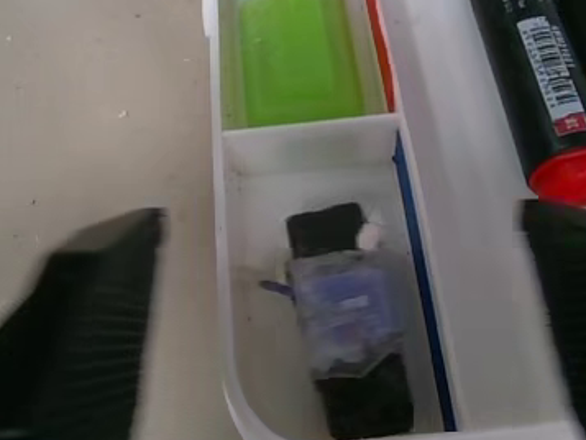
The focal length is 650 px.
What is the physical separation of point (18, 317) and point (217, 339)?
6.4 cm

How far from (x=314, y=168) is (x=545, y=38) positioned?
0.06 m

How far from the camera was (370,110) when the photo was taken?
15.0 cm

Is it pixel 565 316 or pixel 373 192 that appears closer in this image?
pixel 565 316

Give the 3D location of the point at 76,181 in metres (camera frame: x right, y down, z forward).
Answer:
(-0.051, -0.009, 0.154)

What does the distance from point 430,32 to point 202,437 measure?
0.362 ft

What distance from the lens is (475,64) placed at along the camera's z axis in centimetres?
15.8

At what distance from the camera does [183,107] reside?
0.16 metres

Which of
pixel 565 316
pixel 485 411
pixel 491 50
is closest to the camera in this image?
pixel 565 316

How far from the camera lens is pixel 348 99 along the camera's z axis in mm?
146

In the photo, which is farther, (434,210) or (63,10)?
(63,10)

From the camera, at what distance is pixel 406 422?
4.39 inches

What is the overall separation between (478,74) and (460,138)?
2.0cm

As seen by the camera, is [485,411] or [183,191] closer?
[485,411]

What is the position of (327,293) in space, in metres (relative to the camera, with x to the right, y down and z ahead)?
(0.006, 0.013, 0.121)

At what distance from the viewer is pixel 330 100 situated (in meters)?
0.14

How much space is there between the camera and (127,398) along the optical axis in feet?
0.28

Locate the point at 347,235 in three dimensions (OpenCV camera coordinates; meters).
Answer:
(0.011, 0.003, 0.128)

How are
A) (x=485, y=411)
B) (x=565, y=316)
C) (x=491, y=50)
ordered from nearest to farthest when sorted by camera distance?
(x=565, y=316), (x=485, y=411), (x=491, y=50)

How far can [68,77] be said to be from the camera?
16.9cm

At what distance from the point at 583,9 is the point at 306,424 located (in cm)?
11.1

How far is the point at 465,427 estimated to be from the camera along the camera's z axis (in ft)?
0.38
